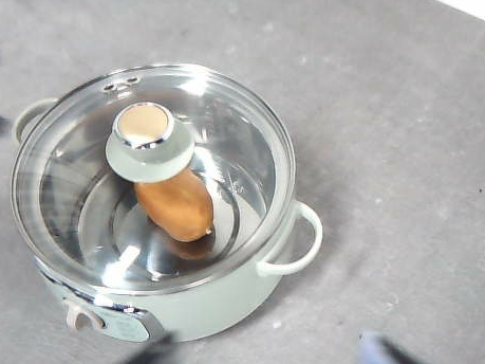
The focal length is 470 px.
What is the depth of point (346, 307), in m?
0.503
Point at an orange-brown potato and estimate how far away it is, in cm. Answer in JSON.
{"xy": [178, 203], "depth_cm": 43.6}
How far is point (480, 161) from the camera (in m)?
0.592
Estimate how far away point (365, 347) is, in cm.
48.6
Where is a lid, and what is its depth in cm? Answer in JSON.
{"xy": [85, 224], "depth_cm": 48.8}
